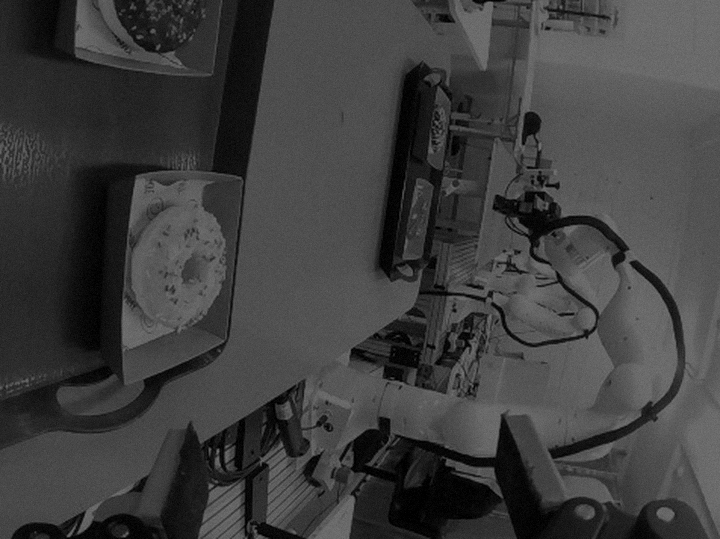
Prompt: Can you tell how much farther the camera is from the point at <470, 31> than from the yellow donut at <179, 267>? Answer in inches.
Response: 40

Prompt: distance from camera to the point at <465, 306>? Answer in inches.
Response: 114

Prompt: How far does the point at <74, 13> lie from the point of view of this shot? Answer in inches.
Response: 10

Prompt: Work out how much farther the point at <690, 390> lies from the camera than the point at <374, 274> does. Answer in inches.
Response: 105

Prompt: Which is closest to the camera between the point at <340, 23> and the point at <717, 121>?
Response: point at <340, 23>

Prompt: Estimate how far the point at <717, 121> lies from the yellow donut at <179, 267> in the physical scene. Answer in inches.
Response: 185

